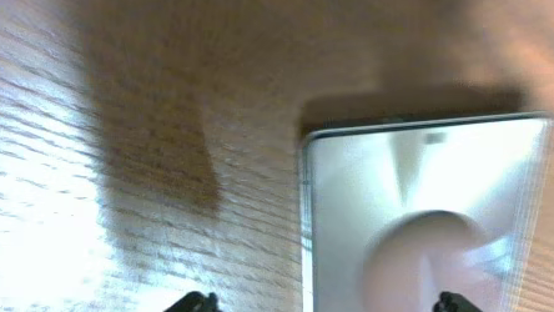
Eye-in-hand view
**Question:** I want to know how far point x=200, y=199 is from the camera.
**Answer:** 11.0 centimeters.

**Question:** Give an estimate of the distance between point x=273, y=74 and point x=223, y=257.
**Answer:** 5.4 centimeters.

**Question:** Check: point x=157, y=250 nearer than 30 centimeters to camera? True or false?
**Answer:** True.

**Question:** Which one's further back, point x=396, y=9 or point x=509, y=225?
**Answer:** Point x=509, y=225.

